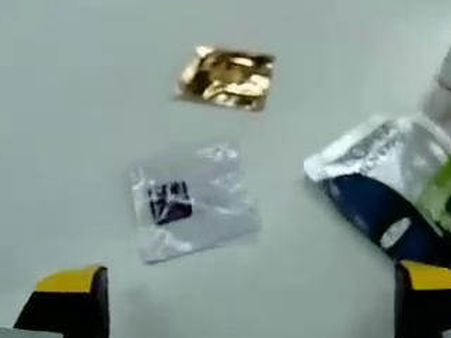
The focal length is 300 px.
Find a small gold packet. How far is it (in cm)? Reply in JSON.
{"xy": [224, 77], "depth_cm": 21.8}
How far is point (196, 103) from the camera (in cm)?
20.2
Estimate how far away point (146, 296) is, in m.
0.13
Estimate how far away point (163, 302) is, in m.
0.13
